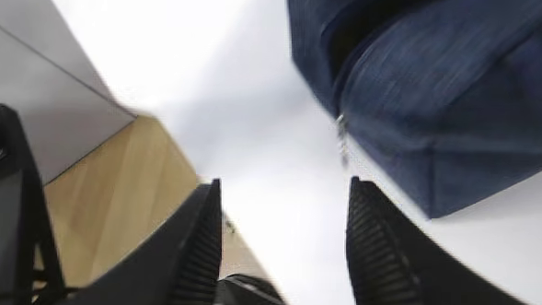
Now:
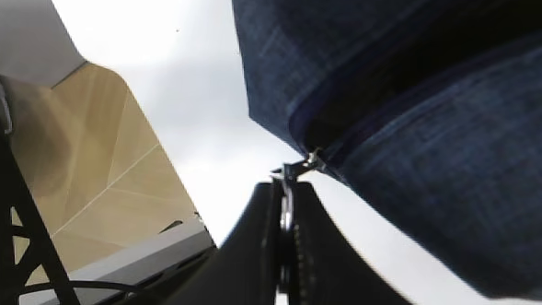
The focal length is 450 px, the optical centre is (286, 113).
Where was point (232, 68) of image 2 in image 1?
[228, 128]
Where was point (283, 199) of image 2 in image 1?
on the gripper
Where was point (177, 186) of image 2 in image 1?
hidden
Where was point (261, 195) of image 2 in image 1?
on the gripper
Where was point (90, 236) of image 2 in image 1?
out of view
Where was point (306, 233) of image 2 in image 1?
on the gripper
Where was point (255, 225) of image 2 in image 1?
on the gripper
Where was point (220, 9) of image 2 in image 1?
[219, 86]
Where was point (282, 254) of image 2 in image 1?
on the gripper
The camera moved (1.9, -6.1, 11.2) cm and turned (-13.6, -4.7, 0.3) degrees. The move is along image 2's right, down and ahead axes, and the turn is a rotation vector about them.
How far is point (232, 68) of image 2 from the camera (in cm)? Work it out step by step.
Same point in image 1: (228, 128)
Lens distortion: small
Without the rotation = (228, 128) rotated by (13.6, 4.7, -0.3) degrees = (264, 20)
Disparity in y = 20 − 68 = -48 px
Pixels from centre = 20 − 113 = -93 px
Depth = (focal length × move down − pixels from centre × move ahead) ÷ disparity = (450 × (-6.1) − (-93) × 11.2) ÷ (-48) = (-2745 − (-1041.6)) ÷ (-48) = -1703.4 ÷ (-48) = 35.5 cm
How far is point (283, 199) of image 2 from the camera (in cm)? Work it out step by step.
Same point in image 1: it moves with the camera, so can't triangulate
Depth by eye ≈ 10.2 cm
